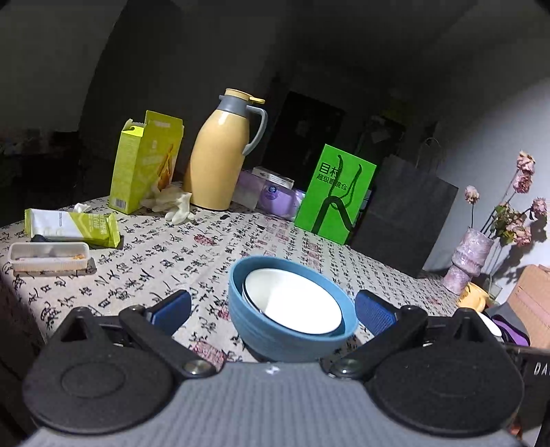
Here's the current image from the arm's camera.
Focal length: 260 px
the blue bowl located at <275, 336> observed depth - 212 millimeters
the point at <480, 289> depth (from camera) - 655 millimeters
the patterned tablecloth located at <164, 261> observed depth - 360 millimeters
range the blue bowl located at <275, 336> to the patterned tablecloth located at <164, 261> - 226 millimeters
real distance the yellow jug located at <220, 157> to the yellow-green carton located at <144, 161> - 213 millimeters
distance from camera to the point at <297, 114> - 4438 millimeters
which nearer the yellow jug located at <220, 157> or the point at <137, 326> - the point at <137, 326>
